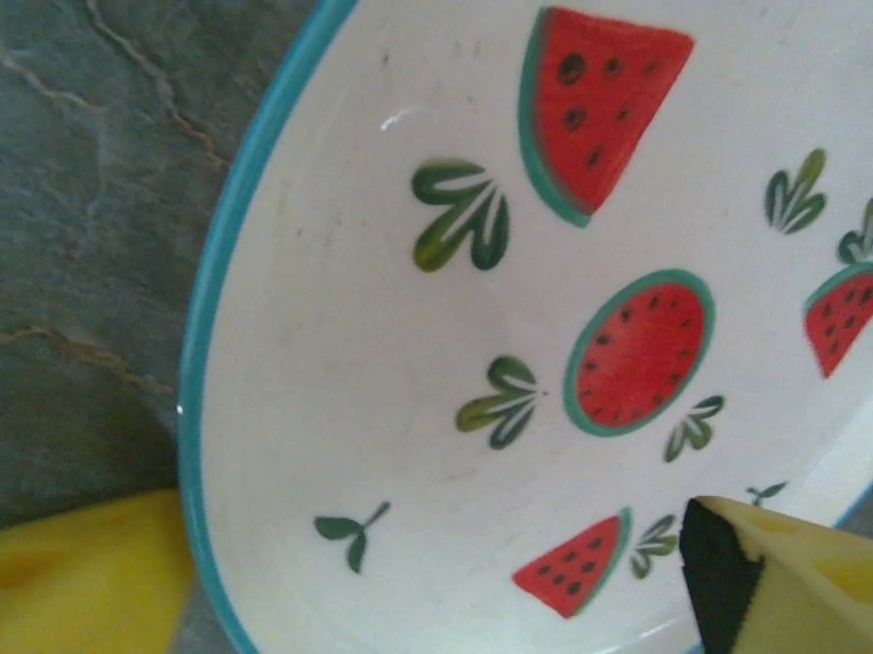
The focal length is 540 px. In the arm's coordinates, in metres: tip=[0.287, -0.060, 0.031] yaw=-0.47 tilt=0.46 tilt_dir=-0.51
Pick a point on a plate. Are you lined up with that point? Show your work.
Plate: pixel (535, 279)
Where the gripper would land: (404, 475)
Offset right in the image ≈ 0.028 m
Offset up in the image ≈ 0.036 m
Image right, in the arm's axes = (cos(yaw), sin(yaw)) = (cos(-0.47), sin(-0.47)) = (0.892, -0.453)
Image up, in the arm's axes = (-sin(yaw), cos(yaw)) = (0.453, 0.892)
Move = offset right · image right + offset up · image up = 0.028 · (0.892, -0.453) + 0.036 · (0.453, 0.892) = (0.041, 0.019) m
New position = tip + move = (0.287, -0.060) + (0.041, 0.019) = (0.328, -0.041) m
Length of the move = √(0.041² + 0.019²) = 0.045 m
Lined up (within 0.02 m)? 0.045 ≥ 0.02, so no
